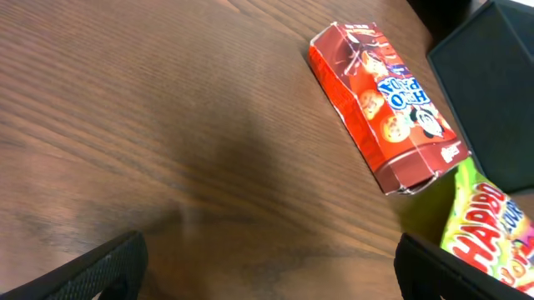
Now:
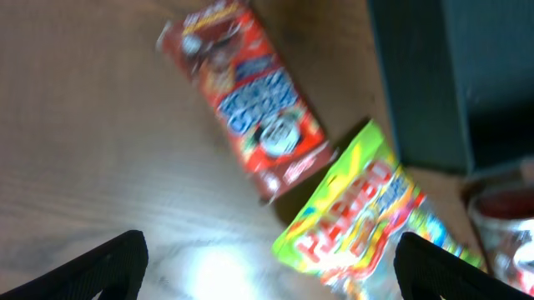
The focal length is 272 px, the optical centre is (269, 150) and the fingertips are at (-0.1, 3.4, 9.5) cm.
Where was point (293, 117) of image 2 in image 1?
[430, 113]
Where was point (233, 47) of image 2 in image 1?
[377, 52]
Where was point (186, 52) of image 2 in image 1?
[350, 42]
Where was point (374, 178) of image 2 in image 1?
[492, 194]
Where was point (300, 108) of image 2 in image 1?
[434, 109]
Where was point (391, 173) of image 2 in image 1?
[503, 195]
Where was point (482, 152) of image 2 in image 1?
out of view
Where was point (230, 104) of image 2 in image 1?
[389, 84]
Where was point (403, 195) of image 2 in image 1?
[522, 218]
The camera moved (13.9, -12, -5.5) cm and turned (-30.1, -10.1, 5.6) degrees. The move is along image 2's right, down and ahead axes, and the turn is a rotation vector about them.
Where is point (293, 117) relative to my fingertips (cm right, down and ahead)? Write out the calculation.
In image 1: (430, 113)
Lens distortion: small
Without the rotation = (430, 113) rotated by (30.1, 10.1, -5.6) degrees = (555, -115)
Shift in x = 555 - 293 = 262 px
Pixels from centre = 555 - 269 = 286 px
Depth = (focal length * move right - pixels from centre * move ahead) / shift = (272 * 13.9 - 286 * (-5.5)) / 262 = (3780.8 - (-1573)) / 262 = 5353.8 / 262 = 20.4 cm
Right of the camera = (x - centre x) * depth / focal length = (293 - 269) * 20.4 / 272 = 1.8 cm
Down from the camera = (y - centre y) * depth / focal length = (117 - 150) * 20.4 / 272 = -2.5 cm
Offset = (right, down, depth) - fingertips = (1.8, -2.5, 20.4) - (-0.1, 3.4, 9.5) = (1.9, -5.9, 10.9) cm
Is that point where the fingertips would close? no
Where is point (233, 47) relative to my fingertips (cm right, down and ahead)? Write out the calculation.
In image 1: (377, 52)
Lens distortion: small
Without the rotation = (377, 52) rotated by (30.1, 10.1, -5.6) degrees = (488, -230)
Shift in y = -230 - 47 = -277 px
Pixels from centre = -230 - 150 = -380 px
Depth = (focal length * move down - pixels from centre * move ahead) / shift = (272 * (-12) - (-380) * (-5.5)) / (-277) = (-3264 - 2090) / (-277) = -5354 / (-277) = 19.3 cm
Right of the camera = (x - centre x) * depth / focal length = (233 - 269) * 19.3 / 272 = -2.6 cm
Down from the camera = (y - centre y) * depth / focal length = (47 - 150) * 19.3 / 272 = -7.3 cm
Offset = (right, down, depth) - fingertips = (-2.6, -7.3, 19.3) - (-0.1, 3.4, 9.5) = (-2.5, -10.7, 9.8) cm
Is that point where the fingertips would close? no
